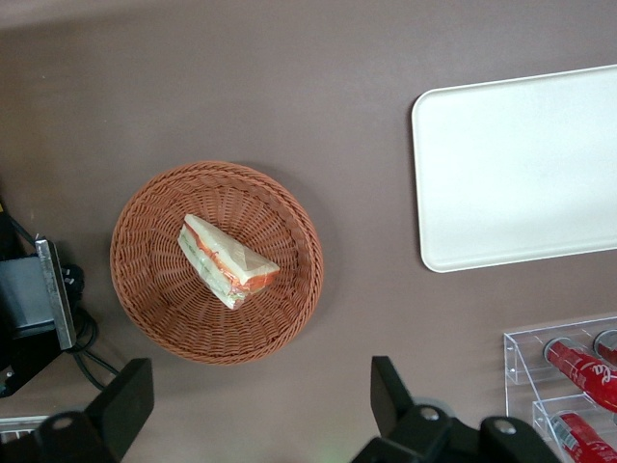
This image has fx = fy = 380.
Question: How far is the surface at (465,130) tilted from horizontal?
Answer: 0°

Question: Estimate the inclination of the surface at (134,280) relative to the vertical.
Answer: 27°

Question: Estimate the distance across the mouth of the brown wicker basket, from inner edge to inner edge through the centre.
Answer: 10.8 inches

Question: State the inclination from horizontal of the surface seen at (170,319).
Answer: 57°

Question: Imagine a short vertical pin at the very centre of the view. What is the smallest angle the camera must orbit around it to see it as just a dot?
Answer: 13°

